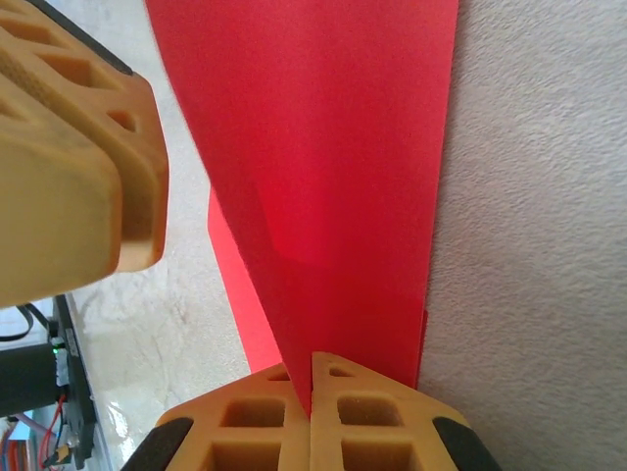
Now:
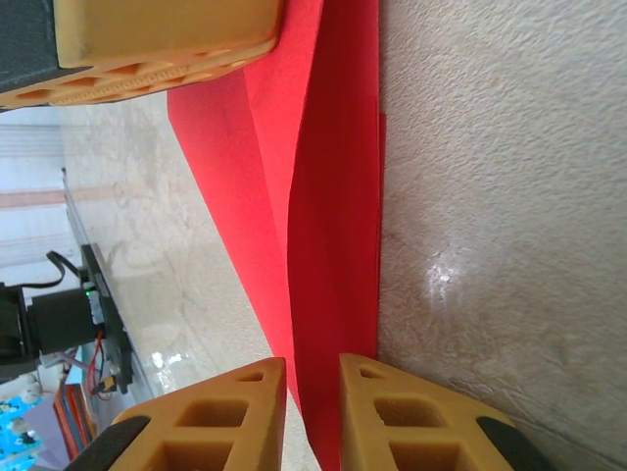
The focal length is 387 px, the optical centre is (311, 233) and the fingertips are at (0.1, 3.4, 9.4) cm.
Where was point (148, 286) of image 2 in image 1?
[125, 347]
